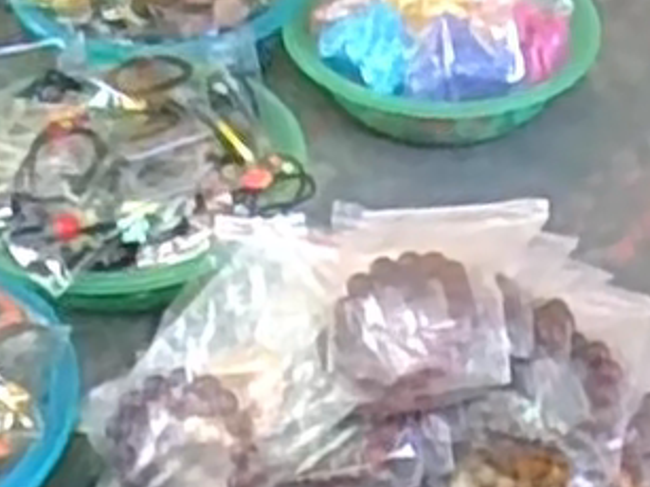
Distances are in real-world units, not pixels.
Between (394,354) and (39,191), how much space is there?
28.8cm

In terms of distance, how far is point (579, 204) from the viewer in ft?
3.351

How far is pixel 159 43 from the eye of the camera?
102.9cm

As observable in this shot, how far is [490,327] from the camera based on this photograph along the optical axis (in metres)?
0.715

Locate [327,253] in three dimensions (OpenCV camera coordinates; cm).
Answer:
(0.1, 0.5, 79.8)

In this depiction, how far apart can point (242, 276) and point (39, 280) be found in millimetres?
134

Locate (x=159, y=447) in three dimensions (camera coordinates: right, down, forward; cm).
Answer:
(-8.8, 10.9, 76.8)

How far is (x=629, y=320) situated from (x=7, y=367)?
0.349m

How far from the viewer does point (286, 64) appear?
41.93 inches

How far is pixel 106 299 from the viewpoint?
0.881 m

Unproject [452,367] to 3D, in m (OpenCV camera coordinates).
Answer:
(0.064, 0.063, 0.712)

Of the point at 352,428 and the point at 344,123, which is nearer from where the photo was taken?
the point at 352,428

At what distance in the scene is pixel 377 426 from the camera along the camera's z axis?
0.754 meters

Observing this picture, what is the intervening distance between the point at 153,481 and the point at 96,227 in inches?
7.64

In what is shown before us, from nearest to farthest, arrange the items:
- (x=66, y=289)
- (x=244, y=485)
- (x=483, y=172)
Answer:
(x=244, y=485)
(x=66, y=289)
(x=483, y=172)

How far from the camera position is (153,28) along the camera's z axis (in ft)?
3.441

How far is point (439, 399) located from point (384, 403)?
0.098 ft

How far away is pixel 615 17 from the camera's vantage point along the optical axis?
1.209 meters

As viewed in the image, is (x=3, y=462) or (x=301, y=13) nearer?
(x=3, y=462)

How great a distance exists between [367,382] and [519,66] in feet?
1.162

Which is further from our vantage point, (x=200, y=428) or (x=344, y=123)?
(x=344, y=123)

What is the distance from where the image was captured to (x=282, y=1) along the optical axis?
1083 millimetres

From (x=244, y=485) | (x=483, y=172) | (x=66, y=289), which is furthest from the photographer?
(x=483, y=172)
